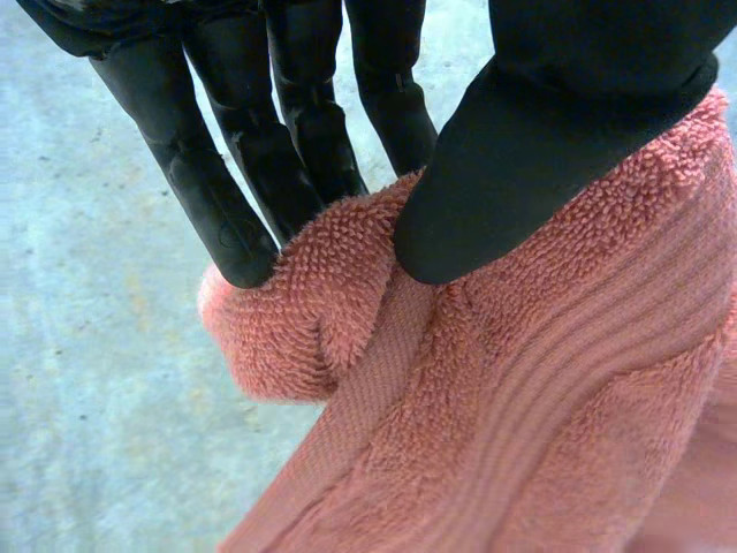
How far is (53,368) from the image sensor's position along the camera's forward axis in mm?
585

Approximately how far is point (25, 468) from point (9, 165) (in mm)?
425

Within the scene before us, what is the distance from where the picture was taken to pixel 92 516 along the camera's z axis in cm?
54.3

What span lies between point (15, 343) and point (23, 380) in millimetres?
51

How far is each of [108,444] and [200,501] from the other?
13.8cm

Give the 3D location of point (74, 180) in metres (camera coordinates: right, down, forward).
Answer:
(-0.433, -0.147, 0.658)

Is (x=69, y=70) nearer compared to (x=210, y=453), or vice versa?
(x=210, y=453)

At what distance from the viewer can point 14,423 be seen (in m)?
0.56

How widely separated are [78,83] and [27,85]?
0.07 meters

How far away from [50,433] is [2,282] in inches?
8.56

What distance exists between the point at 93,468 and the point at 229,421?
17.1cm

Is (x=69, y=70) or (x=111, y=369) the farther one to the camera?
(x=69, y=70)

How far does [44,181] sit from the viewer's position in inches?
25.72

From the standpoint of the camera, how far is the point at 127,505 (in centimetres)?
55.0

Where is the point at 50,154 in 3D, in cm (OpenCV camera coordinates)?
(-47.4, -18.6, 66.5)

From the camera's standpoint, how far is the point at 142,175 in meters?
0.67

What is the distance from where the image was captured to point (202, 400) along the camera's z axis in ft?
1.94

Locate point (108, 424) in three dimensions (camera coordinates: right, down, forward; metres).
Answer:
(-0.333, 0.184, 0.573)

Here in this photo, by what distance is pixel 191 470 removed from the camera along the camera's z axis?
567 millimetres

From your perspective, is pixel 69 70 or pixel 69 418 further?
pixel 69 70

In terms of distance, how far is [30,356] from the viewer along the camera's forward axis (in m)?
0.59
